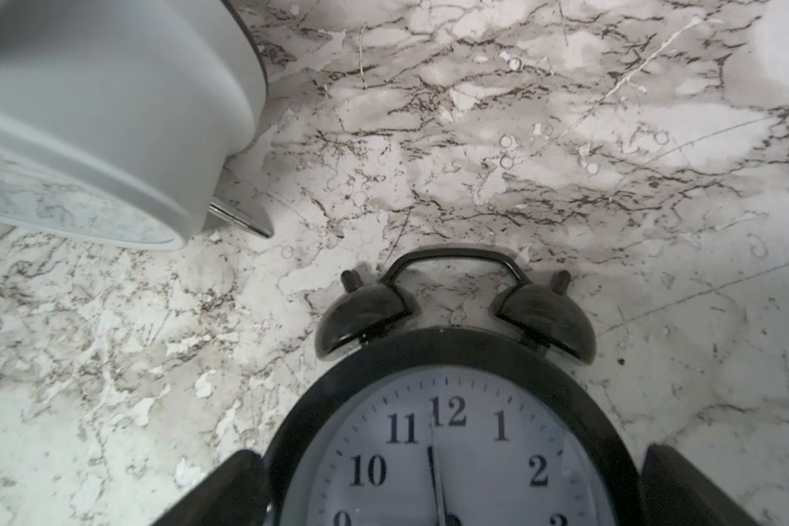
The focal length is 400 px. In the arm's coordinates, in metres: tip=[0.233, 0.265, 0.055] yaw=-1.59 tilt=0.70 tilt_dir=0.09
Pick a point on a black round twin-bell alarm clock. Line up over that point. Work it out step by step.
Black round twin-bell alarm clock: at (445, 486)
Going straight down, the gripper lands at: (456, 470)
Error right in the image ≈ -0.003 m
Error up in the image ≈ -0.003 m
Image right, in the arm's axes = (cos(yaw), sin(yaw)) = (cos(-1.59), sin(-1.59)) = (-0.019, -1.000)
Image up, in the arm's axes = (-sin(yaw), cos(yaw)) = (1.000, -0.019)
Move = error right · image right + error up · image up = -0.003 · (-0.019, -1.000) + (-0.003) · (1.000, -0.019) = (-0.003, 0.003) m
Target = tip + move = (0.233, 0.265) + (-0.003, 0.003) = (0.230, 0.268) m
Distance to move = √((-0.003)² + 0.003²) = 0.004 m
Already lined up (within 0.02 m)? 0.004 < 0.02, so yes
